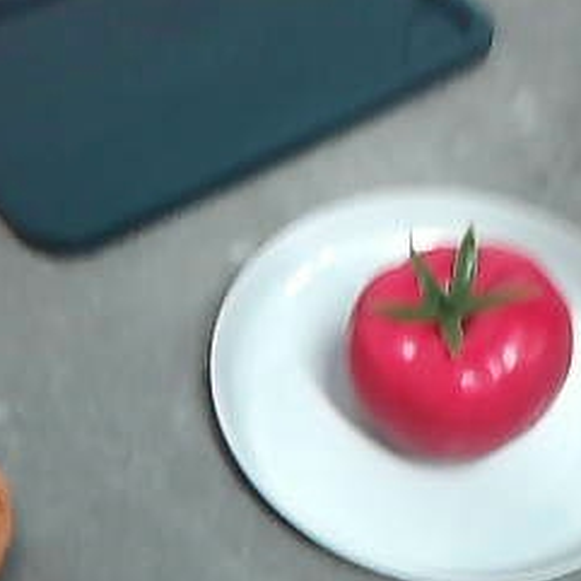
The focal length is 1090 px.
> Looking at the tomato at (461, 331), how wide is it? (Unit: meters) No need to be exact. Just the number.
0.08
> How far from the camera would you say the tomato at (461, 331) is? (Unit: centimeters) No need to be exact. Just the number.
39
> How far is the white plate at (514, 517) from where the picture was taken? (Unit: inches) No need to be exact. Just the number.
16
